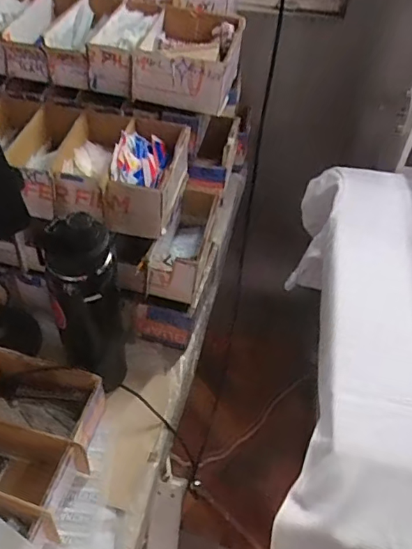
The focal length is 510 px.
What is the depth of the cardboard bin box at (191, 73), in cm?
76.7
